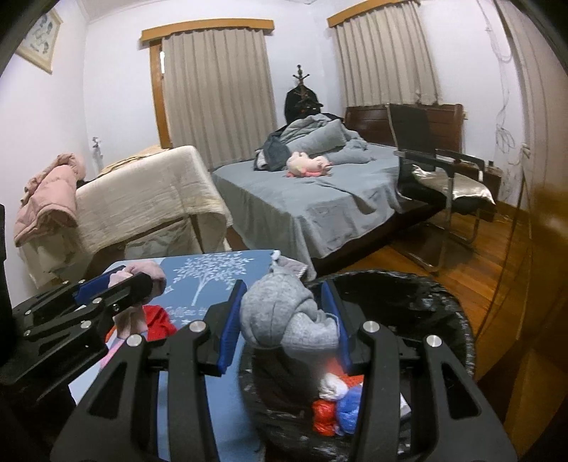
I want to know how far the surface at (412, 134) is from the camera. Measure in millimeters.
1087
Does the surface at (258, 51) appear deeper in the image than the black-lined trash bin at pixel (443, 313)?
Yep
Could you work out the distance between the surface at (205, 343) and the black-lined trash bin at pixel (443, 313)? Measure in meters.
0.339
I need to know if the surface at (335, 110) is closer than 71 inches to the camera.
Nope
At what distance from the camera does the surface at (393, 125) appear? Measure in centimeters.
103.4
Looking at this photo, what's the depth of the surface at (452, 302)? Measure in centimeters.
25.4
